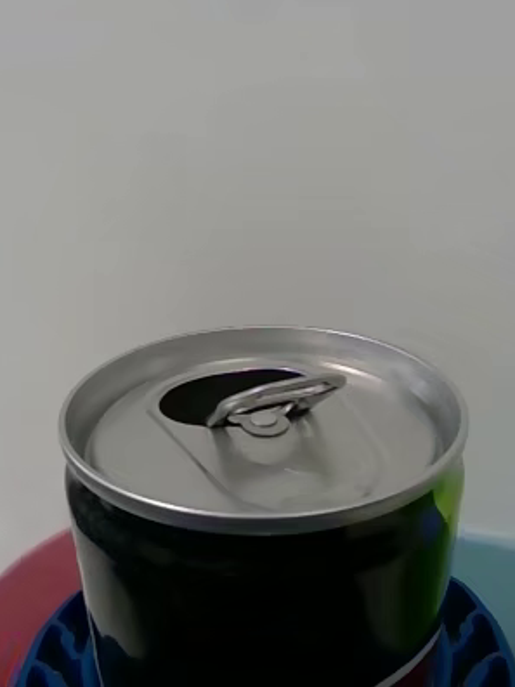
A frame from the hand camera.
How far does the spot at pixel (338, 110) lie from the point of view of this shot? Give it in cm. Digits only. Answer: 29.6
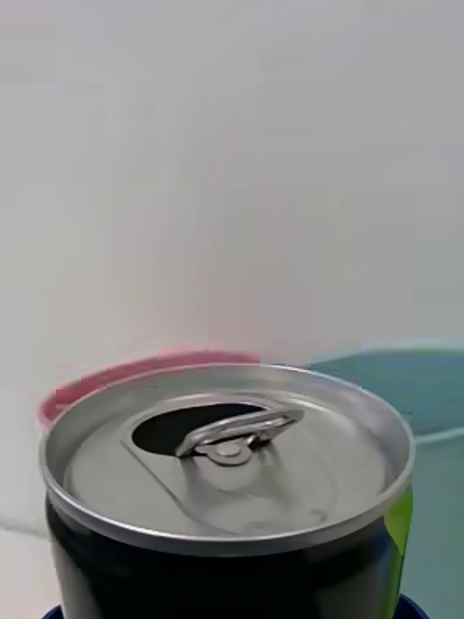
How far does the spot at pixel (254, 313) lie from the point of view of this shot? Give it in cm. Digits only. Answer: 49.2
